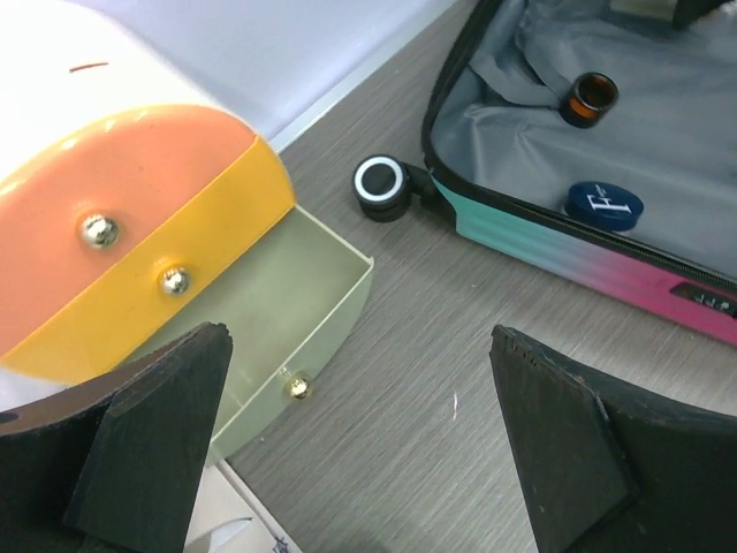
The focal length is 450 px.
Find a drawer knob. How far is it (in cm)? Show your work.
Pixel: (100, 230)
Endpoints: (100, 214), (100, 248)
Size in pixels = 248 − 214 = 34 px
Actual size ≈ 1.9 cm
Depth = focal length × actual size ÷ size in pixels = 450 × 1.9 ÷ 34 = 25.1 cm
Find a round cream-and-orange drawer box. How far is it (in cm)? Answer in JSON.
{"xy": [139, 187], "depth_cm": 26.7}
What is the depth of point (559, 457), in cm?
9.9
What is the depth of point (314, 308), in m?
0.44
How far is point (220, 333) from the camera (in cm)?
14.2
